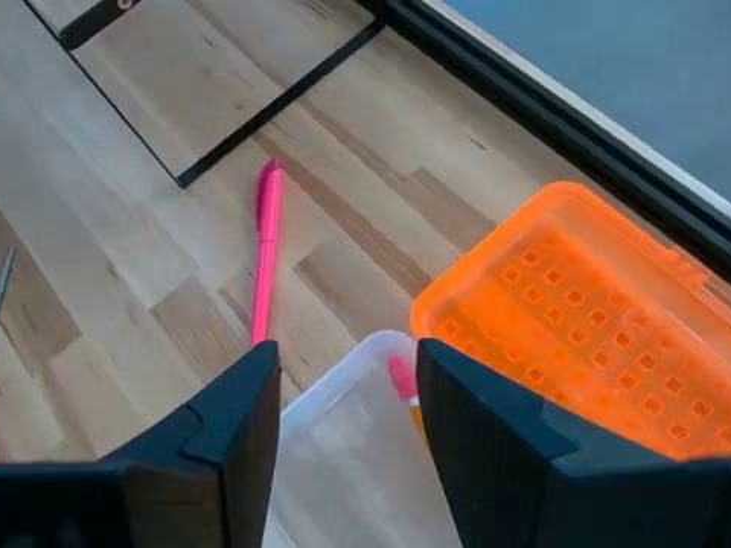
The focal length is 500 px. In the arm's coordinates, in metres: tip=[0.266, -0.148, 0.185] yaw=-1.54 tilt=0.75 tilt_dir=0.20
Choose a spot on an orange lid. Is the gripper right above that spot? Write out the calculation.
Orange lid: at (590, 350)
Spot straight below the gripper: (381, 429)
Gap right in the image: about 0.123 m
Gap up in the image: about 0.043 m
Image right, in the arm's axes = (cos(yaw), sin(yaw)) = (cos(-1.54), sin(-1.54)) = (0.031, -1.000)
Image up, in the arm's axes = (-sin(yaw), cos(yaw)) = (1.000, 0.031)
Move = gap right * image right + gap up * image up = 0.123 * (0.031, -1.000) + 0.043 * (1.000, 0.031) = (0.047, -0.122) m
Goal = tip + move = (0.266, -0.148) + (0.047, -0.122) = (0.313, -0.270) m
Length of the move = sqrt(0.047^2 + (-0.122)^2) = 0.131 m
Lined up (within 0.02 m)? 0.131 >= 0.02, so no
